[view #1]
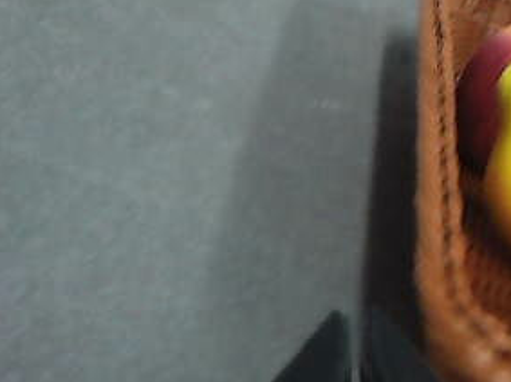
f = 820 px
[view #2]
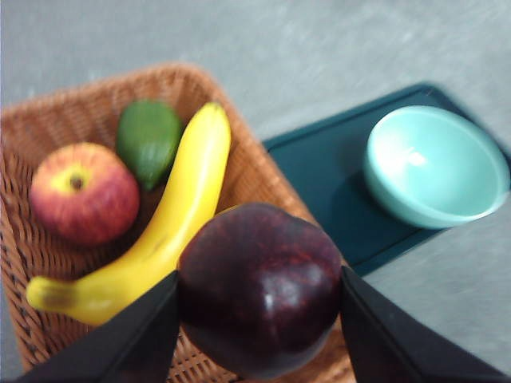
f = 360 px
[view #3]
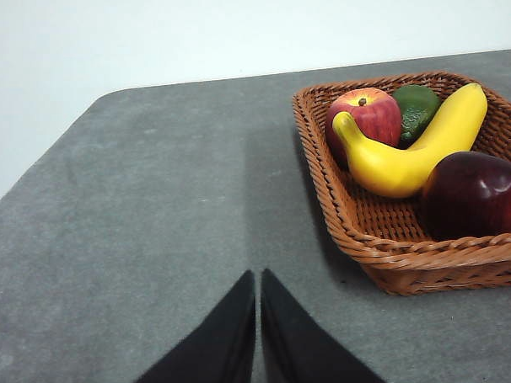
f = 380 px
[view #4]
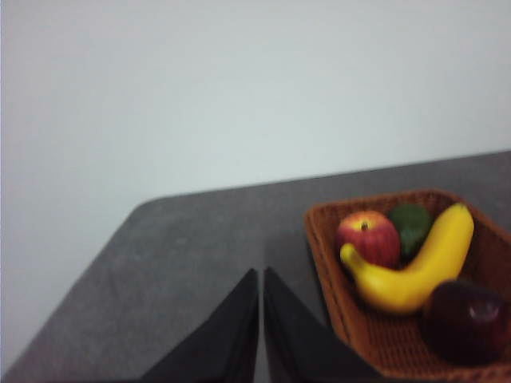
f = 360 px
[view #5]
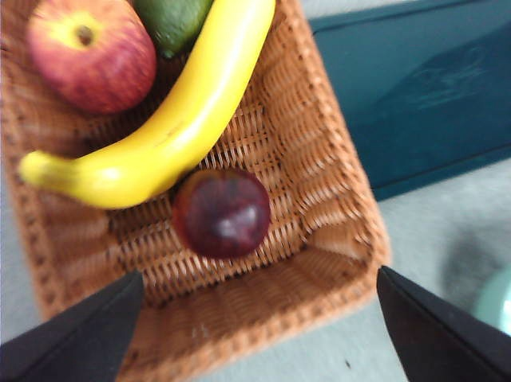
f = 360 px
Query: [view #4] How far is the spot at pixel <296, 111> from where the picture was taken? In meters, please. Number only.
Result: 0.708
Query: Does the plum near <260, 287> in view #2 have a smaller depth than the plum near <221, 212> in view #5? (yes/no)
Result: Yes
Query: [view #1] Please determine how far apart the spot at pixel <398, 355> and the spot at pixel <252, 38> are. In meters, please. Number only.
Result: 0.342
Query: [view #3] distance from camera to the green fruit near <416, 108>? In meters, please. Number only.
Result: 0.373
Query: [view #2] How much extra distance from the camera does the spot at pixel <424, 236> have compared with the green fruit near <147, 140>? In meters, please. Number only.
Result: 0.054
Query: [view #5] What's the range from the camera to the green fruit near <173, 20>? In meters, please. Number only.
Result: 0.235
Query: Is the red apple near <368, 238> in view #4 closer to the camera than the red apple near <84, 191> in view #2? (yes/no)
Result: No
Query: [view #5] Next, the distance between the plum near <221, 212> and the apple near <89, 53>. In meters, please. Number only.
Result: 0.115
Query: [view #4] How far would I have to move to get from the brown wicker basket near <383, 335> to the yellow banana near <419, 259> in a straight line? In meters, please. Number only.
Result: 0.085
